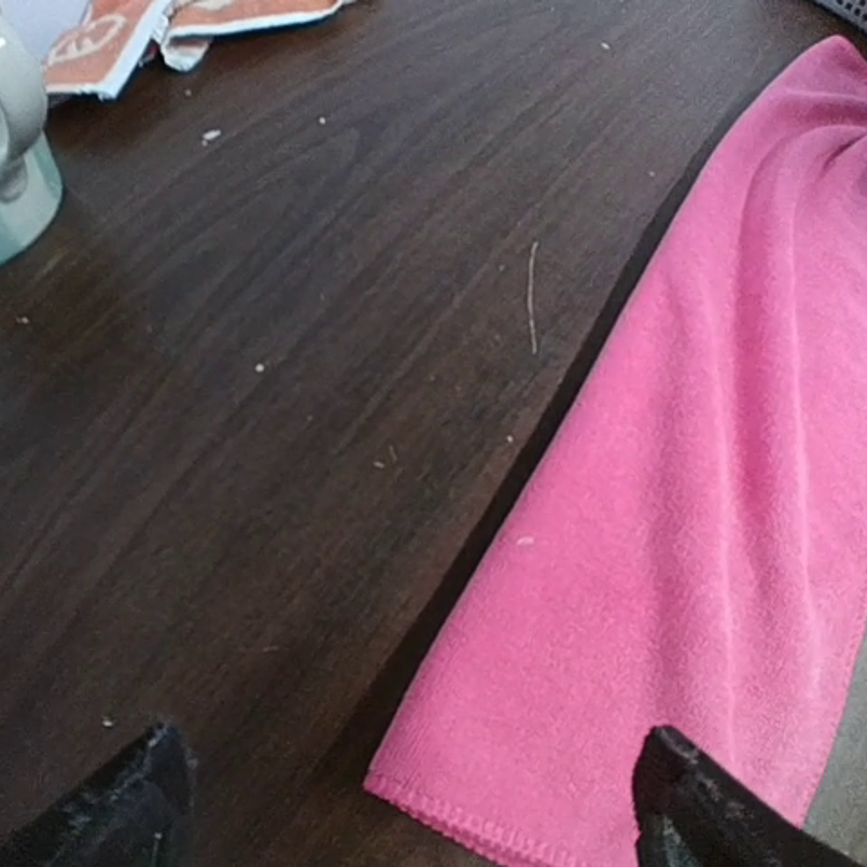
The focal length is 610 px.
If the left and right halves of the photo were swapped, would the part of the hot pink towel seen at (734, 508) end up in the left half? Return JSON.
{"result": "yes"}

After a pan to centre the hot pink towel seen at (734, 508) that stops halfway, on which side of centre does the hot pink towel seen at (734, 508) remain, right or left? Return JSON.
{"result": "right"}

